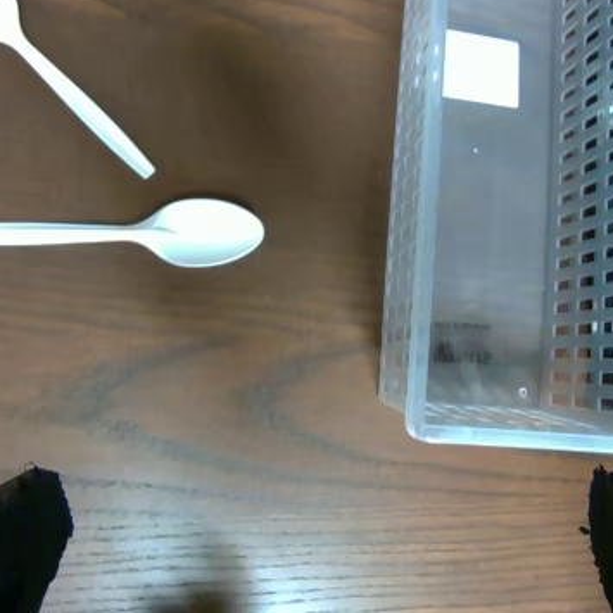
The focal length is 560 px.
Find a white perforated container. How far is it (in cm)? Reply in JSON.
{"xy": [530, 316], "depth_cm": 34.4}
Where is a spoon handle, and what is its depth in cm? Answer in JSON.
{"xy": [85, 109], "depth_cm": 30.4}
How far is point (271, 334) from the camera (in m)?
0.313
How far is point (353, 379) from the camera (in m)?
0.320
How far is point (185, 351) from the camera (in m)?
0.303
